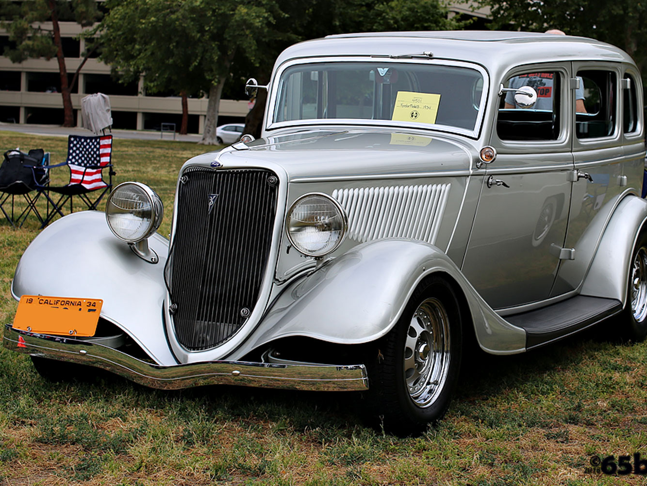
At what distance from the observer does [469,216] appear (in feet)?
14.2

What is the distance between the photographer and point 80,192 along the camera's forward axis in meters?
9.14

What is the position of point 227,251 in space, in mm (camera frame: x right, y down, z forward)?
(-456, 43, 3751)

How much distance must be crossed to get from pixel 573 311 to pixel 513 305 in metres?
0.39

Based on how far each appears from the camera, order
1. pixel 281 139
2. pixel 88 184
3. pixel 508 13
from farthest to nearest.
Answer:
pixel 508 13 → pixel 88 184 → pixel 281 139

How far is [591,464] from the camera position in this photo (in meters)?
3.39

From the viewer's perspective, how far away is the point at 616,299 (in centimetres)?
511

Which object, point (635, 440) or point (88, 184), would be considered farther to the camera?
point (88, 184)

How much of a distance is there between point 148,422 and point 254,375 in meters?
0.69

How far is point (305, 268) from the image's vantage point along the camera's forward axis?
148 inches

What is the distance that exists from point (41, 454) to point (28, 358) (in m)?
1.46

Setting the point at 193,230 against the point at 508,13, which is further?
the point at 508,13

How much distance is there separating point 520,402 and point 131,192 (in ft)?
7.71

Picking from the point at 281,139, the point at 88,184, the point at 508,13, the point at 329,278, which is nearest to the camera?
the point at 329,278

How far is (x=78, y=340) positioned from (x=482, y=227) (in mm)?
2225

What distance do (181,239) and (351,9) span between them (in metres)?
25.6

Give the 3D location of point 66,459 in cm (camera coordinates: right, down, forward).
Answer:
(-108, 91, 331)

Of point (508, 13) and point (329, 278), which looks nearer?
point (329, 278)

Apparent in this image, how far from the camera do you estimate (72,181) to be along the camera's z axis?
9692 mm

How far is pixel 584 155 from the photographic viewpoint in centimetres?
518

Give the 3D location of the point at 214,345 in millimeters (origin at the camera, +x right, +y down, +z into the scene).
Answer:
(-519, 485, 3740)

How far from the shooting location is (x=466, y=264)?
4370 millimetres

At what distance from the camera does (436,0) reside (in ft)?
96.7
